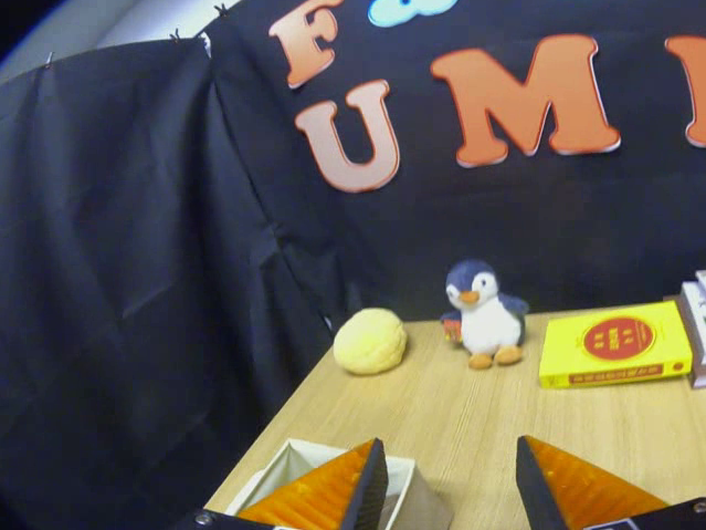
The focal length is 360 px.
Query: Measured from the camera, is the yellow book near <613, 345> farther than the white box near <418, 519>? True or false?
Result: true
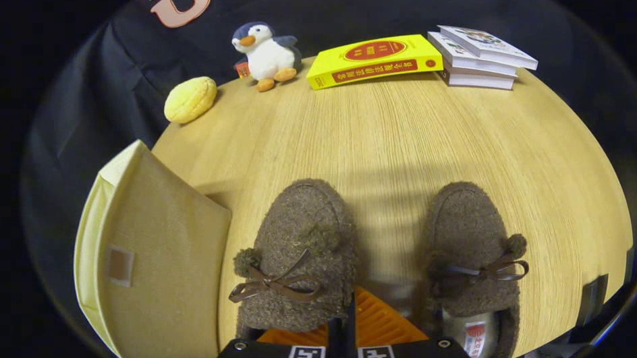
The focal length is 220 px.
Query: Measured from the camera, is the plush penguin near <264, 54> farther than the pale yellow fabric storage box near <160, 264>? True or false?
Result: true
